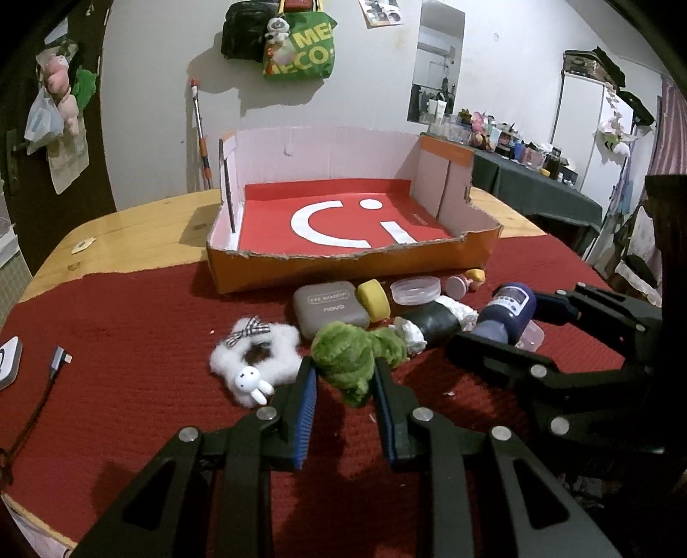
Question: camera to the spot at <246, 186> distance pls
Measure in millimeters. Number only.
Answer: 292

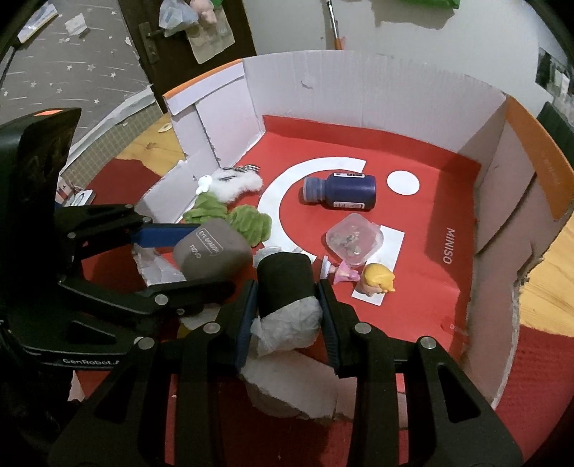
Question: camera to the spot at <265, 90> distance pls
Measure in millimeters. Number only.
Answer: 206

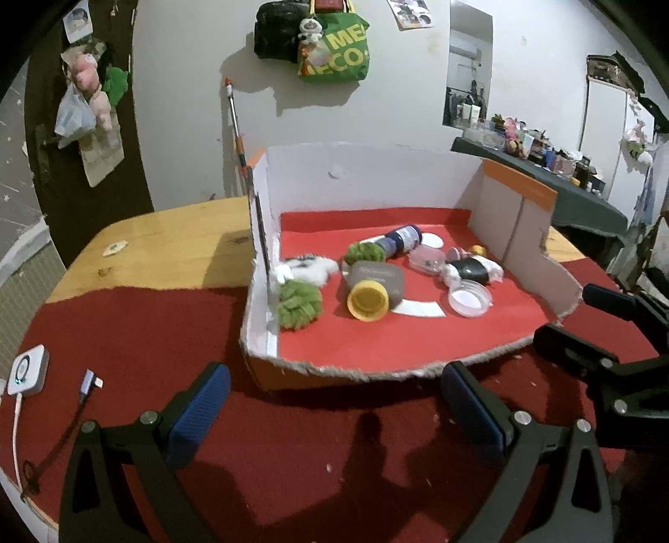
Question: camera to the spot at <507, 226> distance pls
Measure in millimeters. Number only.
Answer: 241

